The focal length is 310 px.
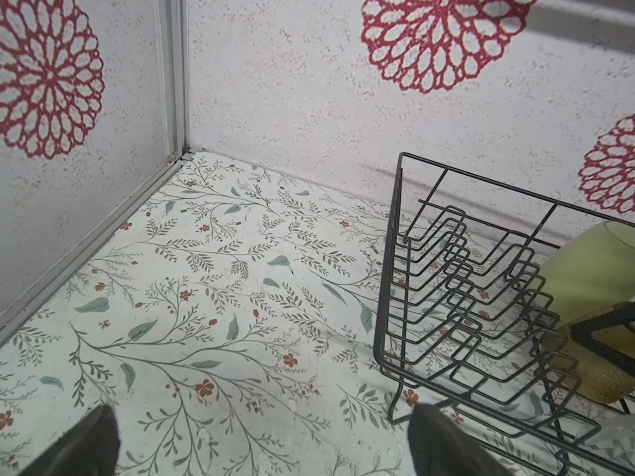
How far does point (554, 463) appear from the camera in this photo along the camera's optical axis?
33.2 cm

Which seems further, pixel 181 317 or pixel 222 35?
pixel 222 35

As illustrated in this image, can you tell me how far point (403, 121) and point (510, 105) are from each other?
14.4 centimetres

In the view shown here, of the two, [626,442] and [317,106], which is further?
[317,106]

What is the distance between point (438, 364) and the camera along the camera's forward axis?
37.4cm

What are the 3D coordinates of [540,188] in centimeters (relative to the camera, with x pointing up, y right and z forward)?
(7.4, 35.8, 57.9)

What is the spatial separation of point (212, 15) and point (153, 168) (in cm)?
26.7

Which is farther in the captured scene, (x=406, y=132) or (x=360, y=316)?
(x=406, y=132)

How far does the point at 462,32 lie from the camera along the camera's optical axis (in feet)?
1.53

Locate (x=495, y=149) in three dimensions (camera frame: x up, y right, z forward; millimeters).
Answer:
(131, 277, 552)

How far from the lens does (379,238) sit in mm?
512

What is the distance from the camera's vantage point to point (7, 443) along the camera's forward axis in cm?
20.4

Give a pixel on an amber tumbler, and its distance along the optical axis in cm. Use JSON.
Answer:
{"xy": [599, 378], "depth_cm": 35.4}

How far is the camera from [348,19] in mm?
468

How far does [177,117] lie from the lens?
0.56 meters

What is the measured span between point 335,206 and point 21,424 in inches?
18.44

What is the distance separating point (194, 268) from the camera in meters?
0.37

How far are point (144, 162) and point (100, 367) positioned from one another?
375 mm

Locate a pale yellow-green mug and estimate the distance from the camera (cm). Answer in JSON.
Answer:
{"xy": [589, 278], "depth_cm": 40.9}
